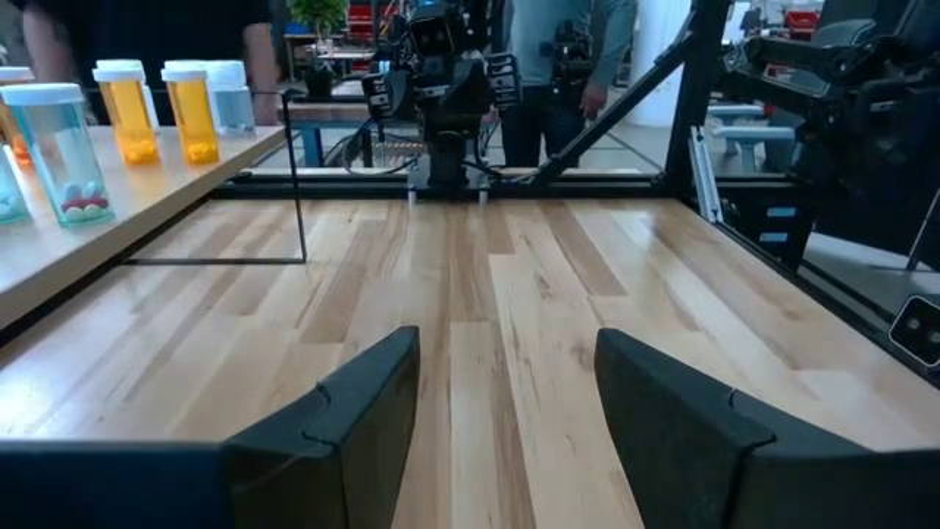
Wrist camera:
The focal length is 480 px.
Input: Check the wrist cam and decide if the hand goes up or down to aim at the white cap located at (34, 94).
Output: In my own camera frame, to point at the white cap located at (34, 94) I have to go up.
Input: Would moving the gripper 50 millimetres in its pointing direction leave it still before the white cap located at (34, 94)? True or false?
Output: True.
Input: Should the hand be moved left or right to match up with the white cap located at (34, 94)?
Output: For alignment with the white cap located at (34, 94), the direction of travel is left.
